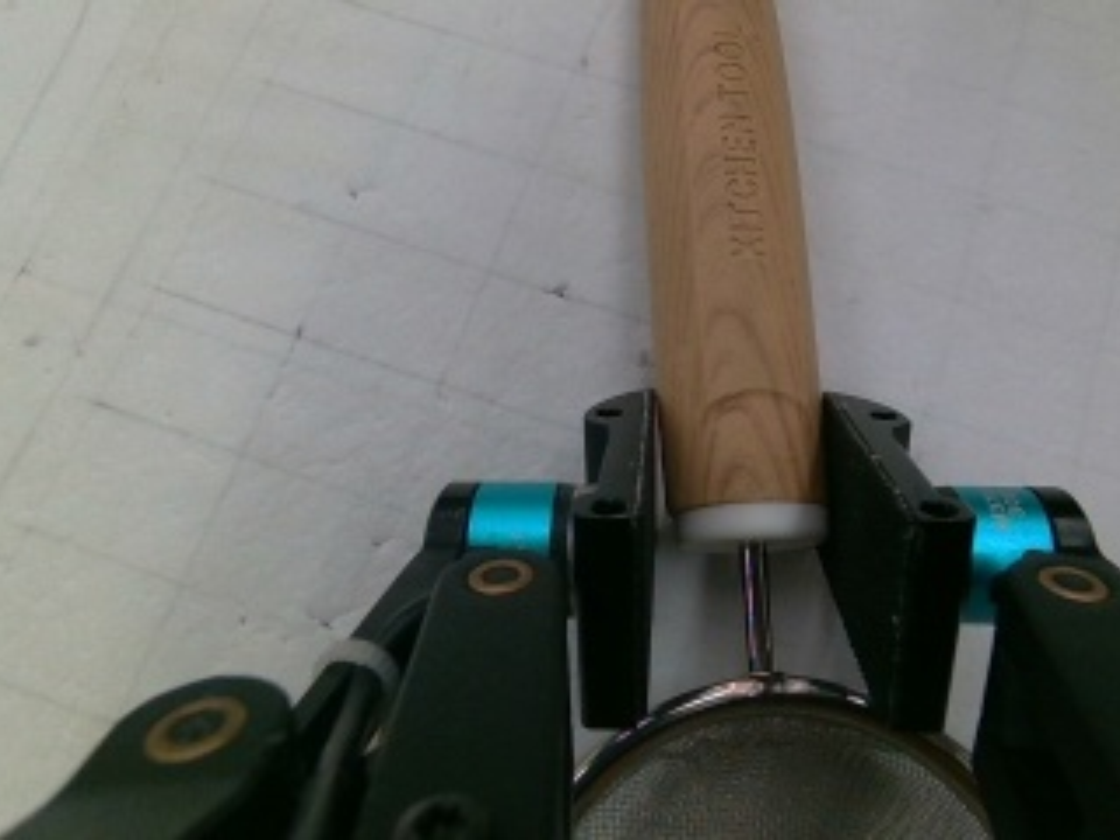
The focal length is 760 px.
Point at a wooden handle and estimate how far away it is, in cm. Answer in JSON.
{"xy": [729, 264], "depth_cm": 9.2}
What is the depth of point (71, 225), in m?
0.12
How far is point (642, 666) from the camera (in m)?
0.08
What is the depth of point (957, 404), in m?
0.12
